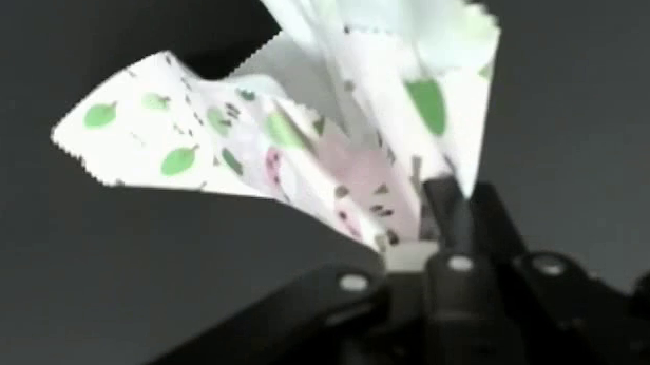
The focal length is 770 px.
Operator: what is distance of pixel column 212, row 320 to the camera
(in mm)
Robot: 413 millimetres
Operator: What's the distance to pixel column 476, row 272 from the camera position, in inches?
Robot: 5.0 inches
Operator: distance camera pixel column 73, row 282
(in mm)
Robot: 387 millimetres
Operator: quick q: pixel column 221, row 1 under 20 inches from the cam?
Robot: Yes
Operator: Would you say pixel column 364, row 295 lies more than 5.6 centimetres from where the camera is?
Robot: Yes
